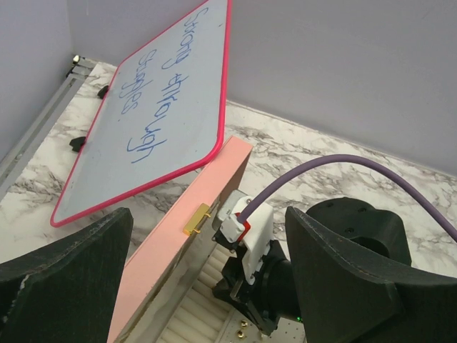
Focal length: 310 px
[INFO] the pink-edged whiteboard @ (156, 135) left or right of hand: left
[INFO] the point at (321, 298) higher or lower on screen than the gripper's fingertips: lower
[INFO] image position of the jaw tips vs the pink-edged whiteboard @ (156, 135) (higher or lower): lower
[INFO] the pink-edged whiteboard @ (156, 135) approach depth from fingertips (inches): 8
